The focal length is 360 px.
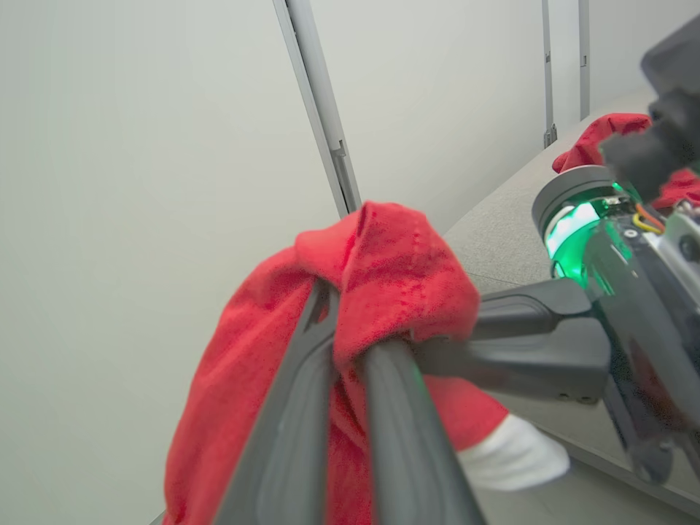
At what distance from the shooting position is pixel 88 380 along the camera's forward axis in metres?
0.495

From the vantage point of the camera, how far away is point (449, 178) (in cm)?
100.8

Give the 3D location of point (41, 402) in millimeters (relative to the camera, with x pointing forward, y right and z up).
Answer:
(461, -406, -185)

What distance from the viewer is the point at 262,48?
57.1cm

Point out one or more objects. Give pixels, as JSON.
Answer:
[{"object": "clothing", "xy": [392, 277]}]

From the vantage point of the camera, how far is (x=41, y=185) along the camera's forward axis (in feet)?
1.380

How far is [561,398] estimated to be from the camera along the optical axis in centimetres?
9.7

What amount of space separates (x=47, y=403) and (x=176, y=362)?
0.168m

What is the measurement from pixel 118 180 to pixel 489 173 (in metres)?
1.052

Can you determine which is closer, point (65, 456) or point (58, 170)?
point (58, 170)

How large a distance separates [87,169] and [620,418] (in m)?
0.567

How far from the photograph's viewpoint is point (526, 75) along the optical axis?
1.212 meters

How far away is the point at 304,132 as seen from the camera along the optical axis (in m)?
0.656

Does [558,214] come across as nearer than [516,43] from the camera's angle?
Yes

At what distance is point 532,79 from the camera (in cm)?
124.8

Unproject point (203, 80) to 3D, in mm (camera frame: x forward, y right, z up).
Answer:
(520, -220, 274)

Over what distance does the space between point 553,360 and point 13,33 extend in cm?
58.8

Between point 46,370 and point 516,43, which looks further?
point 516,43
